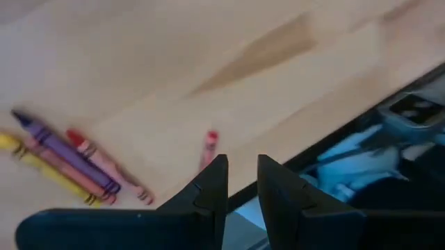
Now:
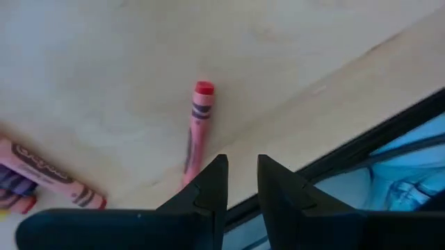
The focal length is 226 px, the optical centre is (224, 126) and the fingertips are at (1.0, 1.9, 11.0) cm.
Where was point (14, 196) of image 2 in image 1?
[108, 193]
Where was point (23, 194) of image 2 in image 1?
[113, 193]
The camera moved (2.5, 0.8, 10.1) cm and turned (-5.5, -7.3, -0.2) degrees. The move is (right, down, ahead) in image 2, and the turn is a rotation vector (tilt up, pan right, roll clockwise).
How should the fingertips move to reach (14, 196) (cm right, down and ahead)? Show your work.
In image 1: (108, 193)
Lens distortion: small
With the camera's turn undone = (108, 193) rotated by (5.5, 7.3, 0.2) degrees = (144, 167)
Shift in x = 144 - 14 = 130 px
Pixels from centre = 144 - 224 = -80 px
Depth = (focal length * move right - pixels from centre * move ahead) / shift = (226 * 2.5 - (-80) * 10.1) / 130 = (565 - (-808)) / 130 = 1373 / 130 = 10.6 cm
Right of the camera = (x - centre x) * depth / focal length = (14 - 224) * 10.6 / 226 = -9.8 cm
Down from the camera = (y - centre y) * depth / focal length = (196 - 126) * 10.6 / 226 = 3.3 cm
Offset = (right, down, depth) - fingertips = (-9.8, 3.3, 10.6) - (1.0, 1.9, 11.0) = (-10.8, 1.4, -0.4) cm
Is that point where the fingertips would close? no
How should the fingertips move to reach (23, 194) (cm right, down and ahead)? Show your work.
In image 1: (113, 193)
Lens distortion: small
With the camera's turn undone = (113, 193) rotated by (5.5, 7.3, 0.2) degrees = (149, 167)
Shift in x = 149 - 23 = 126 px
Pixels from centre = 149 - 224 = -75 px
Depth = (focal length * move right - pixels from centre * move ahead) / shift = (226 * 2.5 - (-75) * 10.1) / 126 = (565 - (-757.5)) / 126 = 1322.5 / 126 = 10.5 cm
Right of the camera ~ -9.5 cm
Down from the camera ~ 3.2 cm
Offset = (right, down, depth) - fingertips = (-9.5, 3.2, 10.5) - (1.0, 1.9, 11.0) = (-10.5, 1.3, -0.5) cm
Is that point where the fingertips would close? no
